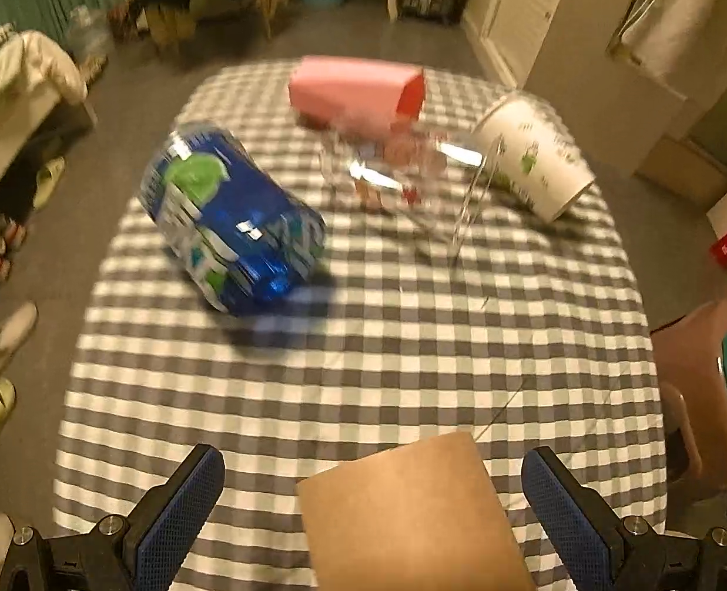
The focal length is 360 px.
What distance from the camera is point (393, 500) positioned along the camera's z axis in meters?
0.099

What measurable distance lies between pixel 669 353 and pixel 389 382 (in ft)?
1.427

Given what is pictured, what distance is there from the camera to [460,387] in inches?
7.27

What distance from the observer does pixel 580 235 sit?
0.806 feet

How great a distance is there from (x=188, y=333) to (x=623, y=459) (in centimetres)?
27.6

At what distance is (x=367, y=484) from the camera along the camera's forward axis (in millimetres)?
104

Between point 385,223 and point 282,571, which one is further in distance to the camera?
point 385,223

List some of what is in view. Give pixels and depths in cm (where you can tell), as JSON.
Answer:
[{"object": "clear glass container", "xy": [404, 173]}, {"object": "blue bottle", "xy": [227, 220], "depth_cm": 15.0}, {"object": "brown paper cup", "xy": [421, 567]}, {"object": "pink box", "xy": [357, 90], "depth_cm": 23.4}, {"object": "white printed cup", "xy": [533, 161], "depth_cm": 21.3}, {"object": "checked tablecloth", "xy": [362, 367], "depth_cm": 18.7}]

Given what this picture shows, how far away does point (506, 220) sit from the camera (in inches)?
9.59

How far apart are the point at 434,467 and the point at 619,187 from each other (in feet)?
4.772

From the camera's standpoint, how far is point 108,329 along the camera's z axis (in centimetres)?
18.7

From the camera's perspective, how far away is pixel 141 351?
182 millimetres

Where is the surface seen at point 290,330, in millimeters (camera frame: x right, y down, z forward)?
(-40, 19, 194)

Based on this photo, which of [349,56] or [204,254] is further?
[349,56]

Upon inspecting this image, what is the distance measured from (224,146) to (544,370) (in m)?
0.220

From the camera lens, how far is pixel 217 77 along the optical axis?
329 millimetres

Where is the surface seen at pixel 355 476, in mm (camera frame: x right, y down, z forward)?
(-3, 58, 107)

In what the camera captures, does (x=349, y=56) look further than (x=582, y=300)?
Yes
